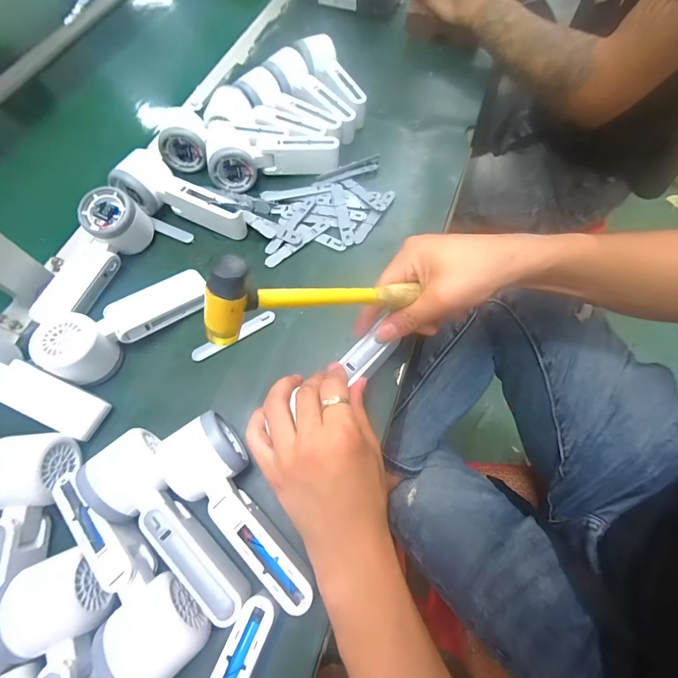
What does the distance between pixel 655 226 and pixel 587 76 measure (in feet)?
4.534

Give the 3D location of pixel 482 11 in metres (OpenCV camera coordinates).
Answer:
(0.215, -0.488, 0.539)

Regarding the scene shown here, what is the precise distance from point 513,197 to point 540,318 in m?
0.382

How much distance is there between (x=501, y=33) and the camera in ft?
1.703

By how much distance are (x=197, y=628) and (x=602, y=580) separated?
36.9 cm

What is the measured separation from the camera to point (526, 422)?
0.457m

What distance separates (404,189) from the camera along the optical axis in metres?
0.459

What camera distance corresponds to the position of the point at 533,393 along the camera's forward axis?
0.431 meters

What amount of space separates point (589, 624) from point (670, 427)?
9.16 inches

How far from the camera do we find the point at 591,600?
0.324 meters

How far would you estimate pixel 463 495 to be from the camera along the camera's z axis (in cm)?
44.3

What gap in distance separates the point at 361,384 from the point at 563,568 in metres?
0.298

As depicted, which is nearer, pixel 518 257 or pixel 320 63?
pixel 518 257

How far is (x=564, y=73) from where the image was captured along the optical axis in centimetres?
46.6

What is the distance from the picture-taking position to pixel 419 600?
0.594 m

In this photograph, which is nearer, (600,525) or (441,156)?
(600,525)

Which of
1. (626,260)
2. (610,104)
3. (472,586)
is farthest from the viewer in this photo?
(610,104)

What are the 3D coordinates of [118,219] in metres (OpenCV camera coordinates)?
(-0.241, -0.129, 0.379)

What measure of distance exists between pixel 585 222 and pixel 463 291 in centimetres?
60.6

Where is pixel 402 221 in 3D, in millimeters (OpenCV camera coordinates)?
(80, -146, 439)

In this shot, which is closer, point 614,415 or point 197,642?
point 197,642

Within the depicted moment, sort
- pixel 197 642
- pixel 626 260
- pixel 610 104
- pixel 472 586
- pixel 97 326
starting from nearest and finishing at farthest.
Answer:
pixel 197 642 → pixel 626 260 → pixel 97 326 → pixel 472 586 → pixel 610 104

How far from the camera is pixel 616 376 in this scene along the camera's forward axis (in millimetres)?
398
